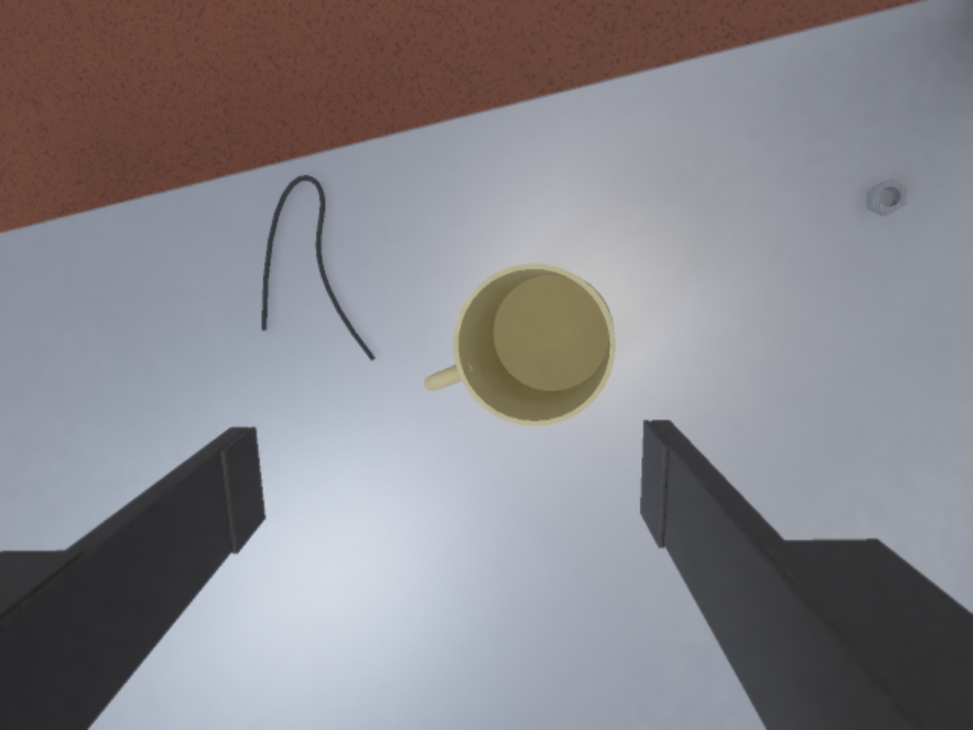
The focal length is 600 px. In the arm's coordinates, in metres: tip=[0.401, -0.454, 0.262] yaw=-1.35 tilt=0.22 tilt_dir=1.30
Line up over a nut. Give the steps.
Nut: pixel (896, 192)
Going straight down, the gripper lands at: (560, 347)
Gap right in the image: about 0.214 m
Gap up in the image: about 0.101 m
Image right, in the arm's axes = (cos(yaw), sin(yaw)) = (cos(-1.35), sin(-1.35)) = (0.219, -0.976)
Image up, in the arm's axes = (-sin(yaw), cos(yaw)) = (0.976, 0.219)
Move = gap right * image right + gap up * image up = 0.214 * (0.219, -0.976) + 0.101 * (0.976, 0.219) = (0.145, -0.187) m
Goal = tip + move = (0.401, -0.454) + (0.145, -0.187) = (0.546, -0.641) m
Distance to move = sqrt(0.145^2 + (-0.187)^2) = 0.237 m
Lined up before the move (within 0.02 m)? 0.237 >= 0.02, so no
